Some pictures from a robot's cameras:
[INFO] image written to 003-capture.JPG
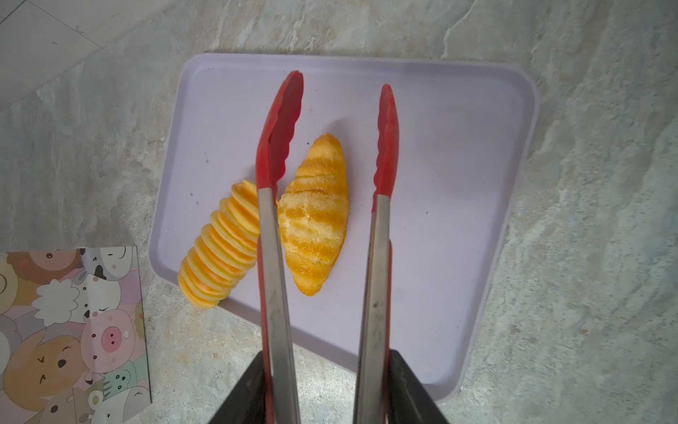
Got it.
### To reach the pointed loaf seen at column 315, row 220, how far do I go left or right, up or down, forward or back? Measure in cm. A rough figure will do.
The pointed loaf seen at column 315, row 220 is 1cm to the left, 0cm up and 12cm forward.

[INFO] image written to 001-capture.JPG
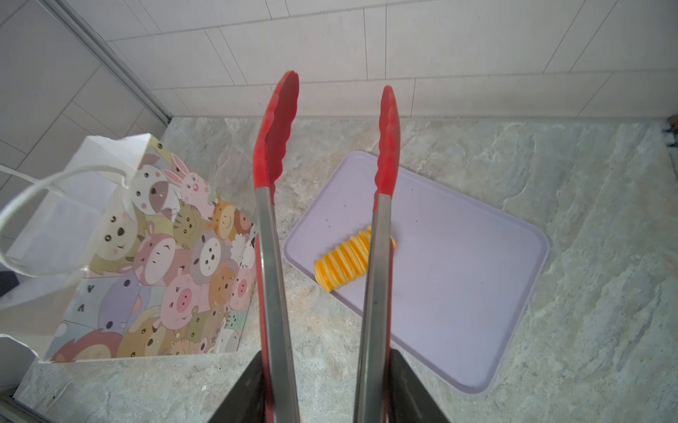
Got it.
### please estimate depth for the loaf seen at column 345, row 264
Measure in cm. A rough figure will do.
It's roughly 39cm from the lens.

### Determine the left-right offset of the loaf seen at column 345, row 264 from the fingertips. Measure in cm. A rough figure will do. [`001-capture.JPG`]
Best guess: 3cm to the right.

